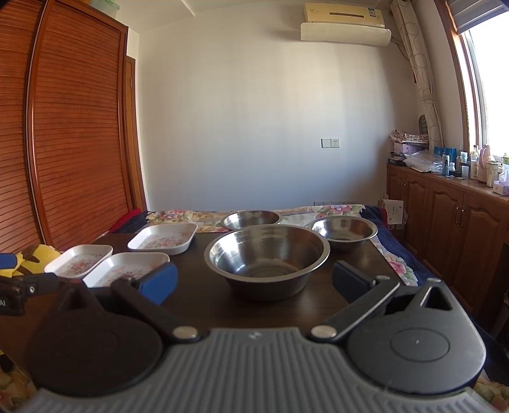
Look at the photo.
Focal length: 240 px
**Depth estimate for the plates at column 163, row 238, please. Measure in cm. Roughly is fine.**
I'd estimate 51 centimeters.

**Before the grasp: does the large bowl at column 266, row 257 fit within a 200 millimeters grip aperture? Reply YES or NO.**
YES

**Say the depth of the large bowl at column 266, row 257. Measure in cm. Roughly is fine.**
The camera is 38 centimeters from the large bowl at column 266, row 257.

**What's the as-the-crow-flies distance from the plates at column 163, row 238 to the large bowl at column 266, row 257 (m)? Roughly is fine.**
Somewhere around 0.26 meters.

